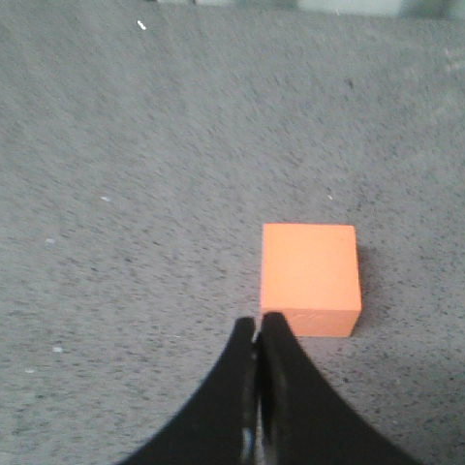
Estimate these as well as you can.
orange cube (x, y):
(309, 279)
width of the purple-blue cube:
Not found
